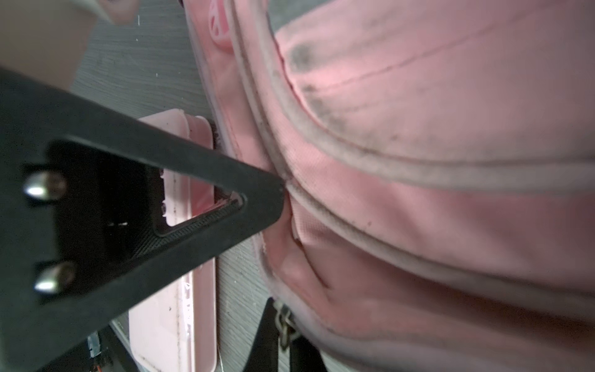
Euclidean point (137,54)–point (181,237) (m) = 0.247
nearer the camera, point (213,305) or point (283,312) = point (283,312)
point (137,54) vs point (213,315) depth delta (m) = 0.056
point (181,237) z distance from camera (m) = 0.068
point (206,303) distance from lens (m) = 0.159
